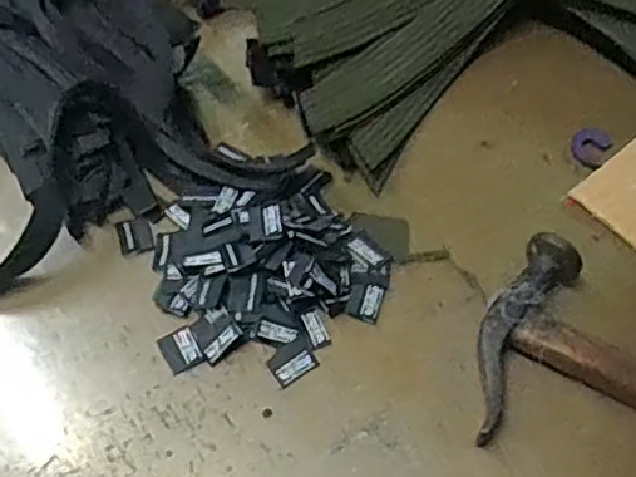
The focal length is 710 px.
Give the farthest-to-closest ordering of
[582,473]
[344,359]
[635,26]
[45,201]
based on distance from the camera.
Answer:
[635,26]
[45,201]
[344,359]
[582,473]

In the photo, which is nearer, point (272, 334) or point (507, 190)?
point (272, 334)

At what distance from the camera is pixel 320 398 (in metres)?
0.37

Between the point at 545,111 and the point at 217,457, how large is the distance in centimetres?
31.6

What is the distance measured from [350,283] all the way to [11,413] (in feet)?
0.63

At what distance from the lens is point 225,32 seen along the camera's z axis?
1.794 ft

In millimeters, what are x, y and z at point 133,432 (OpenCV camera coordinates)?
(-95, 100, 366)

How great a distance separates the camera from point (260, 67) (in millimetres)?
485

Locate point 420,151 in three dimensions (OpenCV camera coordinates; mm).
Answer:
(69, -57, 481)

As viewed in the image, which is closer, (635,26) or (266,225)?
(266,225)

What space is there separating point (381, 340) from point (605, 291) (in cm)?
13.7

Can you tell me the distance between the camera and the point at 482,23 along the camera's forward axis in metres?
0.51

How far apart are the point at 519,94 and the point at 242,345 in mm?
262

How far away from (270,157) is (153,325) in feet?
0.45

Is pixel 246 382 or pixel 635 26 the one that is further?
pixel 635 26

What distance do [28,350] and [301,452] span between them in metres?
0.16

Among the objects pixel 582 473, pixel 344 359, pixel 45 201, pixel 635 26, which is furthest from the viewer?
pixel 635 26

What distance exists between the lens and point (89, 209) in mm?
439

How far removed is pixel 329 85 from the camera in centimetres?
47.7

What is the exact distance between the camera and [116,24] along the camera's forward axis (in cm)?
47.3

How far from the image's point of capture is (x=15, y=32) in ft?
1.49

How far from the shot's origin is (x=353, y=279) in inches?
16.20

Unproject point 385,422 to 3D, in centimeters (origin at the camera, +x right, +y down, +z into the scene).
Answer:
(3.6, 9.7, 36.5)
